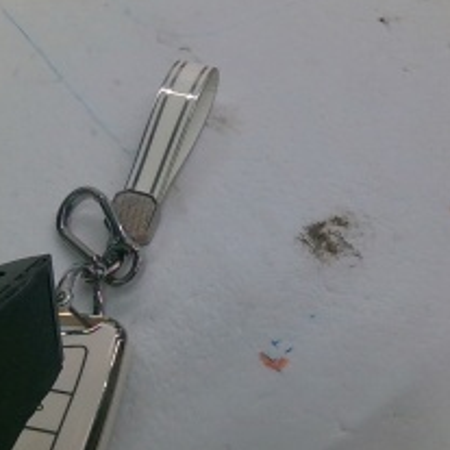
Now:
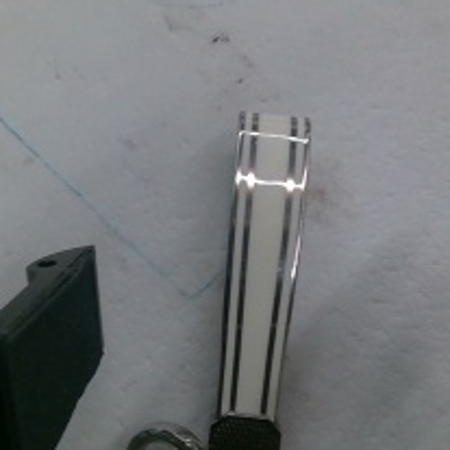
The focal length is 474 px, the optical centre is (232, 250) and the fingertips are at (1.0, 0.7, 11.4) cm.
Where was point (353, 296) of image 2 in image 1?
[229, 169]
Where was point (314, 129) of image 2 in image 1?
[219, 76]
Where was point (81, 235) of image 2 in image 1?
[74, 116]
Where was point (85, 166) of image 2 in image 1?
[88, 88]
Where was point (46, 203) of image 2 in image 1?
[59, 100]
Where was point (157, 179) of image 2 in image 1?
[128, 99]
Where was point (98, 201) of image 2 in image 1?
[90, 103]
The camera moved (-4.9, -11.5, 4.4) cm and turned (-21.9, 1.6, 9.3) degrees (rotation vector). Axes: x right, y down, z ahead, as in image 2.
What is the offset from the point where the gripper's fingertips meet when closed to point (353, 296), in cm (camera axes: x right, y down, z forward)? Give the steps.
Match in image 1: (229, 169)
Lens distortion: small
Without the rotation = (229, 169) rotated by (21.9, -1.6, -9.3) degrees = (183, -38)
Disparity in y = -38 - 296 = -334 px
Pixels from centre = -38 - 250 = -288 px
Depth = (focal length · move down - pixels from centre · move ahead) / disparity = (474 · (-11.5) - (-288) · 4.4) / (-334) = (-5451 - (-1267.2)) / (-334) = -4183.8 / (-334) = 12.5 cm
Right of the camera = (x - centre x) · depth / focal length = (353 - 232) · 12.5 / 474 = 3.2 cm
Down from the camera = (y - centre y) · depth / focal length = (296 - 250) · 12.5 / 474 = 1.2 cm
From the fingertips = (right, down, depth) - fingertips = (3.2, 1.2, 12.5) - (1.0, 0.7, 11.4) = (2.2, 0.5, 1.1) cm
Would the fingertips close on that exact spot? maybe
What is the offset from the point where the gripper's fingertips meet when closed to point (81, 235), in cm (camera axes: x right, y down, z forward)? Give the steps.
Match in image 1: (74, 116)
Lens distortion: small
Without the rotation = (74, 116) rotated by (21.9, -1.6, -9.3) degrees = (-15, -80)
Disparity in y = -80 - 235 = -315 px
Pixels from centre = -80 - 250 = -330 px
Depth = (focal length · move down - pixels from centre · move ahead) / disparity = (474 · (-11.5) - (-330) · 4.4) / (-315) = (-5451 - (-1452)) / (-315) = -3999 / (-315) = 12.7 cm
Right of the camera = (x - centre x) · depth / focal length = (81 - 232) · 12.7 / 474 = -4.0 cm
Down from the camera = (y - centre y) · depth / focal length = (235 - 250) · 12.7 / 474 = -0.4 cm
From the fingertips = (right, down, depth) - fingertips = (-4.0, -0.4, 12.7) - (1.0, 0.7, 11.4) = (-5.0, -1.1, 1.3) cm
Would the fingertips close on that exact spot? no
